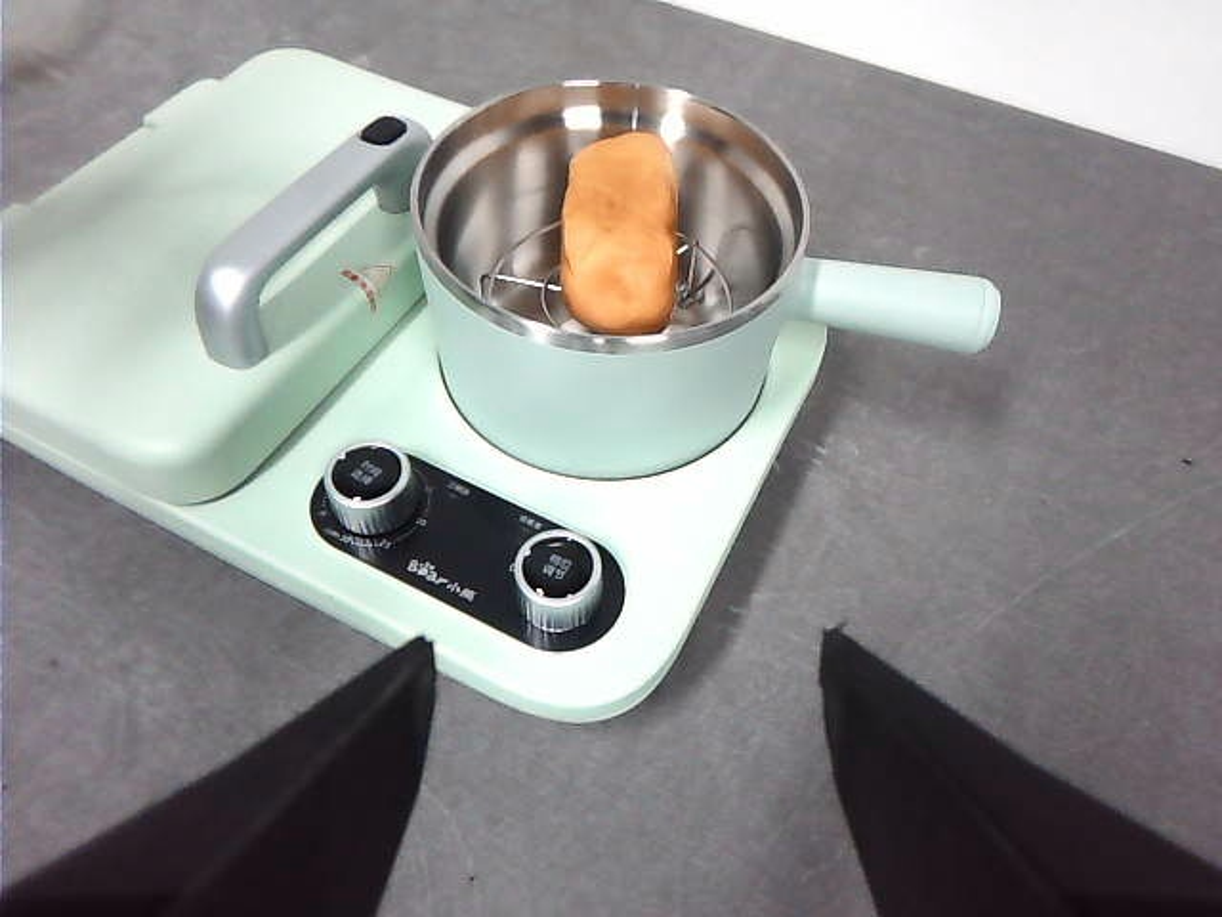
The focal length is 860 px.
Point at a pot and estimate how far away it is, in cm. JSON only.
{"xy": [579, 402], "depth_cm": 32.4}
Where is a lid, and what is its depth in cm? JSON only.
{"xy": [111, 383], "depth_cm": 34.1}
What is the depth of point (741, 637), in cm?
38.8
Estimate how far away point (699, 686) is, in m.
0.373
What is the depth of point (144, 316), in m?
0.361
